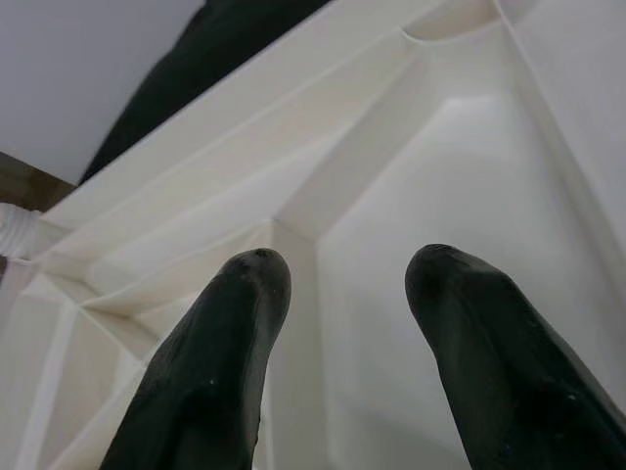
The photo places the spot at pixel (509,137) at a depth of 5.9 in.
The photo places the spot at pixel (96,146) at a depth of 17.8 in.
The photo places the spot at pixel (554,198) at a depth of 5.0 in.
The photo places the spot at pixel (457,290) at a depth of 3.0 in.
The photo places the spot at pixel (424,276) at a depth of 3.6 in.
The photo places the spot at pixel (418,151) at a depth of 6.8 in.
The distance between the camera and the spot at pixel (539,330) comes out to 2.5 in.
